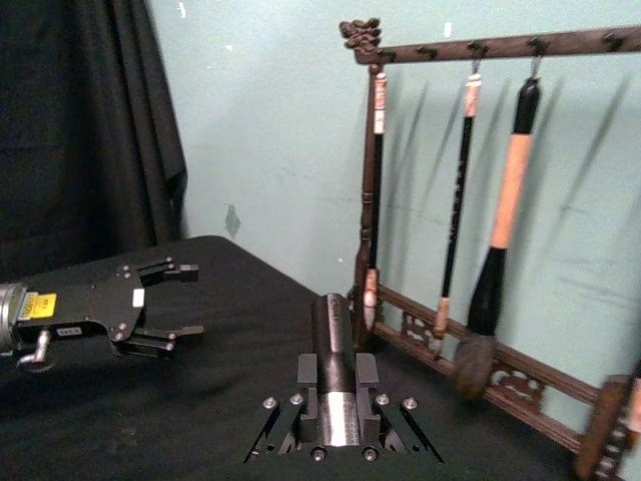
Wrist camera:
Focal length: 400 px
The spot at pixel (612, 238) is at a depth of 29.4 cm.
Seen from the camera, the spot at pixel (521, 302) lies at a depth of 36.1 cm.
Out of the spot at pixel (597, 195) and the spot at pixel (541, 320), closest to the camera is the spot at pixel (597, 195).
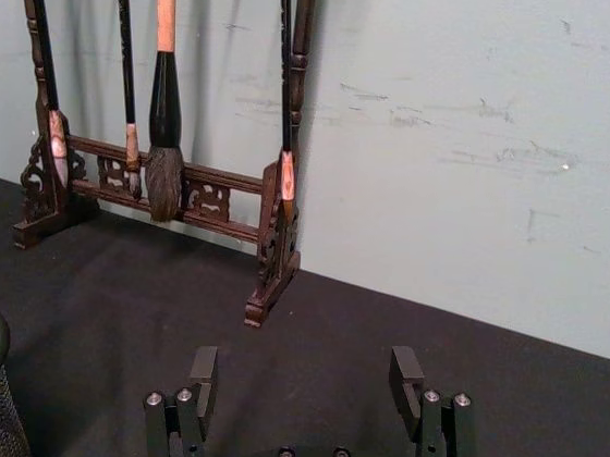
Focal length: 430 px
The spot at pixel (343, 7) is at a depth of 32.6 cm.
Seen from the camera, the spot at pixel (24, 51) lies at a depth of 45.7 cm.
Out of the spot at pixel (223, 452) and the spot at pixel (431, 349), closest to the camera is the spot at pixel (223, 452).
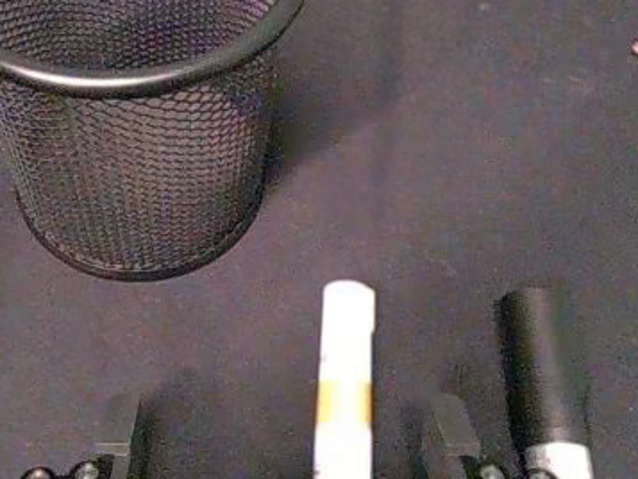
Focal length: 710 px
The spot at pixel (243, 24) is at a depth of 20.4 cm.
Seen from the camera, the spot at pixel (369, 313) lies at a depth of 21.1 cm.
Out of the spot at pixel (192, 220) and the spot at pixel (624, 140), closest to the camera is the spot at pixel (192, 220).
